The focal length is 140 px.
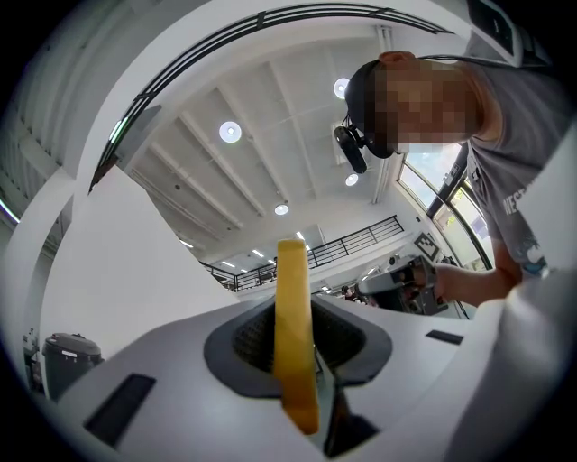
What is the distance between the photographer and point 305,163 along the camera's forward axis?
5.211 m

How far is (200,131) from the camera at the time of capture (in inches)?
132.96

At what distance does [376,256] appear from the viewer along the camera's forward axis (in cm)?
451.4

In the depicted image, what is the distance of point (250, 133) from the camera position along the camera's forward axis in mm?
3783

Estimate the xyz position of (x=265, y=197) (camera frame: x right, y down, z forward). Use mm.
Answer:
(-1172, -1607, 6376)

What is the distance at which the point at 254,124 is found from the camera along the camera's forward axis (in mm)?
3638

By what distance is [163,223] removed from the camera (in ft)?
7.163

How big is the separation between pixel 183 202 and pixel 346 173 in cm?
756.6

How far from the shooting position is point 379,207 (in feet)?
18.473

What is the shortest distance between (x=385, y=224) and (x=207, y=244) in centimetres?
985.4

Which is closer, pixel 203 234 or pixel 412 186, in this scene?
pixel 412 186

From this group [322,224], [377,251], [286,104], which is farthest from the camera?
[322,224]

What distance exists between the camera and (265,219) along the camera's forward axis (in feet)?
24.179

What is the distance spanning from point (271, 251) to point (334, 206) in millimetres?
4805

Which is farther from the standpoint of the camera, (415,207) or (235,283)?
(235,283)

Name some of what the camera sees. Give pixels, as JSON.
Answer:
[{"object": "bread", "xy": [296, 325]}]

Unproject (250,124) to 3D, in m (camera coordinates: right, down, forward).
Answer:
(-1.270, -3.379, 3.627)

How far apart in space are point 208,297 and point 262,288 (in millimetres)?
3058
